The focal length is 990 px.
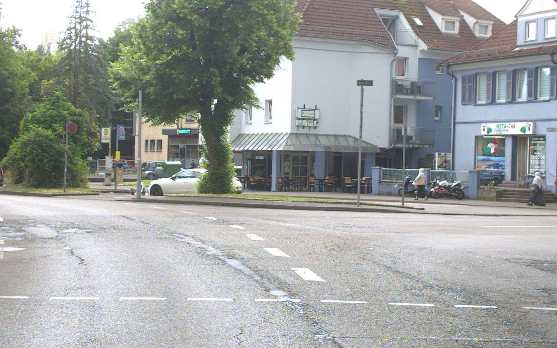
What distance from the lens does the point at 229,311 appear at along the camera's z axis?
386 inches

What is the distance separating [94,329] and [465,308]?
4.06 metres

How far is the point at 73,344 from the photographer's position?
26.2 ft

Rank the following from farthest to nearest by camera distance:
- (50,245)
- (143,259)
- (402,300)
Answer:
(50,245), (143,259), (402,300)

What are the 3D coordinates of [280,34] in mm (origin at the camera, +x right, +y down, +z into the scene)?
(117, -4658, 34176)

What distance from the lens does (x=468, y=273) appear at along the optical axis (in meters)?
14.2

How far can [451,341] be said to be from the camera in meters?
8.54

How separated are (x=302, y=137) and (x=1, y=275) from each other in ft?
146

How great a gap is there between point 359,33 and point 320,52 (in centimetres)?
281

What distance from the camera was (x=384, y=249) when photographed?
17517 mm

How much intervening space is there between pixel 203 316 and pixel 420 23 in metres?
53.9

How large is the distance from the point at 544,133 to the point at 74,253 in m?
37.2

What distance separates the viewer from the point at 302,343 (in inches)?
322

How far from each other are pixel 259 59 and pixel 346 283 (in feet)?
89.0

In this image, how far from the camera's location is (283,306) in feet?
33.3

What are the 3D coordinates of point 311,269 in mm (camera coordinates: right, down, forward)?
(481, 1368, 13755)

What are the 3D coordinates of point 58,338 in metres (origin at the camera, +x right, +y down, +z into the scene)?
(-1.80, 1.38, 8.19)

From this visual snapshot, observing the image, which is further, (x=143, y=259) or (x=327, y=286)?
(x=143, y=259)

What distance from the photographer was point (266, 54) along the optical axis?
1556 inches

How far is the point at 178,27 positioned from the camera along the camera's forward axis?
34648mm

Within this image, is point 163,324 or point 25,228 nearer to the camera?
point 163,324

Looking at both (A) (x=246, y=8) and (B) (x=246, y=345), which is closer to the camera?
(B) (x=246, y=345)

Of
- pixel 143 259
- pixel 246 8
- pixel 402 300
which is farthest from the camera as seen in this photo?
pixel 246 8
